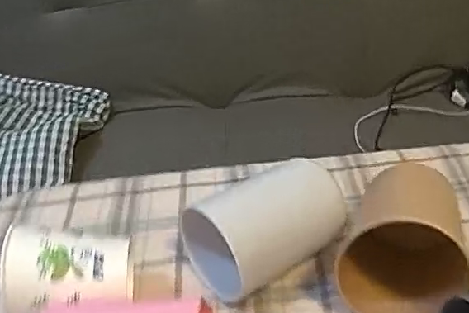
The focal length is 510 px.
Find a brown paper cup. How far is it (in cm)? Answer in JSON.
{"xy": [404, 262], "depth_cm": 35.7}
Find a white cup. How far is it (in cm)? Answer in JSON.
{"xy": [243, 235], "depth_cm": 30.9}
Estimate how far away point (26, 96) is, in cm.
94.1
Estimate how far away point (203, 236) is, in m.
0.356
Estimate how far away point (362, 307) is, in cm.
32.1
